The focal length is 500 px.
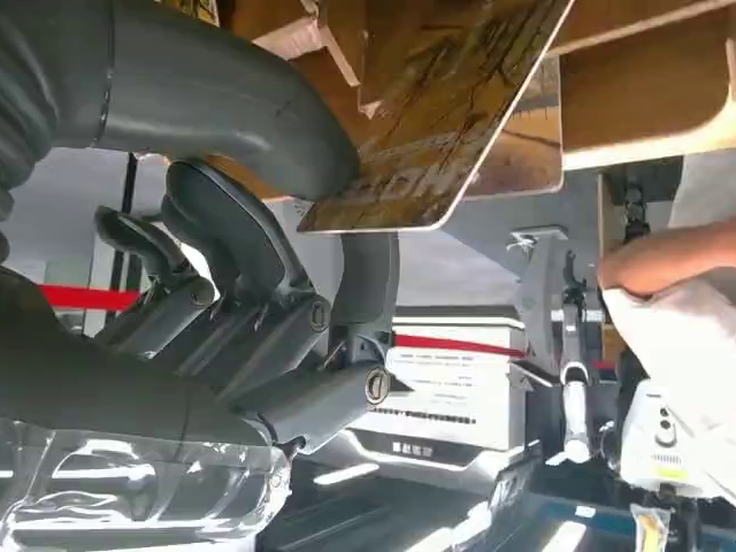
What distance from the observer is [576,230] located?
3.156 m

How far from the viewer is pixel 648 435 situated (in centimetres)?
172.2

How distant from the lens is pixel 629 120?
0.490 ft

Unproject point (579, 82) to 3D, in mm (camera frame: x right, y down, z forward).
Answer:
(66, -61, 158)

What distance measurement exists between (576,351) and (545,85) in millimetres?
1995

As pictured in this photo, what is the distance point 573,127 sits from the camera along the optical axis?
0.515ft

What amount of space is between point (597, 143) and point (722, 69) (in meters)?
0.034

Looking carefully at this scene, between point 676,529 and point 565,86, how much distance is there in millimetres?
2097

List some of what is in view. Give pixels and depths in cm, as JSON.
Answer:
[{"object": "wooden card rack", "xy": [654, 86], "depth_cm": 14.7}]

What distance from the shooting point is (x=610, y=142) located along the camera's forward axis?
15.1 centimetres

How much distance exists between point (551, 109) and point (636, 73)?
28 millimetres

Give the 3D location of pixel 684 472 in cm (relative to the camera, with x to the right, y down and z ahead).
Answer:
(103.9, 64.5, 165.9)

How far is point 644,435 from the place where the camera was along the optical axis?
1.728 metres

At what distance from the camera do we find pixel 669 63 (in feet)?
0.474

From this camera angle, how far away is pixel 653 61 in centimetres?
14.7
